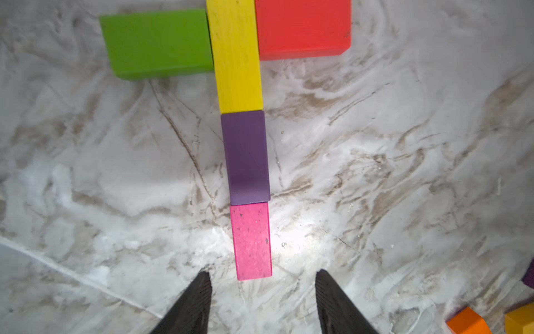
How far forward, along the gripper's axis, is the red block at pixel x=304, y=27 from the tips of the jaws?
0.082 m
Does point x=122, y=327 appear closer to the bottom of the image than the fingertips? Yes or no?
yes
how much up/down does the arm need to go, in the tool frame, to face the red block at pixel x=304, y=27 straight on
up 0.111 m
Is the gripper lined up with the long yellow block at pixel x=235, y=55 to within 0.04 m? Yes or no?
no
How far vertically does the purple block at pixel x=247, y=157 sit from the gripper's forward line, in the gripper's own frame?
up 0.038 m
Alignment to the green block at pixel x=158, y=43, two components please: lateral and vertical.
left 0.064 m and up 0.102 m
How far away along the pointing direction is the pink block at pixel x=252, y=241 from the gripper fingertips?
0.045 m
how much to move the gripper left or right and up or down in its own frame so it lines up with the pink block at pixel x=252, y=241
left 0.009 m and down 0.021 m
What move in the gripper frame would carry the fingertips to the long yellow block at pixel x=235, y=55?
left 0.018 m, up 0.097 m and forward 0.074 m
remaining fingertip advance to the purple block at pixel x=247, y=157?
0.060 m
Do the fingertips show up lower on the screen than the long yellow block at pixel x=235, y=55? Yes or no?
yes
